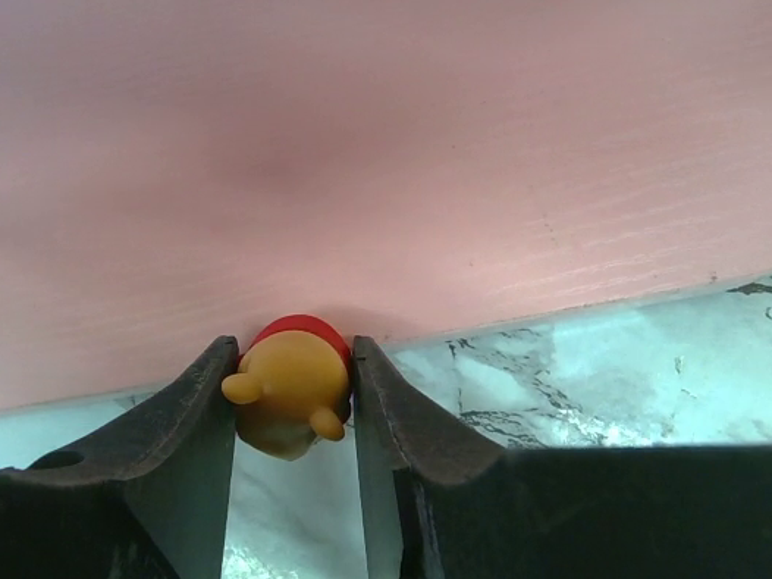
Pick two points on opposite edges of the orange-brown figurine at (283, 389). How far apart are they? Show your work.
Physical span ≈ 2.6 cm
Edges: (236, 407), (348, 366)
Apparent span = √((348 - 236)² + (407 - 366)²) = 119 px
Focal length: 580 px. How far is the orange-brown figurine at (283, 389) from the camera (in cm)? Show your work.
Distance = focal length × physical span / apparent span = 580 × 2.6 / 119 = 12.7 cm
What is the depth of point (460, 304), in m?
0.151
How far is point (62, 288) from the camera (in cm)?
17.5
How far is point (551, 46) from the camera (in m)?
0.162
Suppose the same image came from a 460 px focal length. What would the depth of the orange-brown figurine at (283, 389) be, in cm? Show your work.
Distance = focal length × physical span / apparent span = 460 × 2.6 / 119 = 10.1 cm
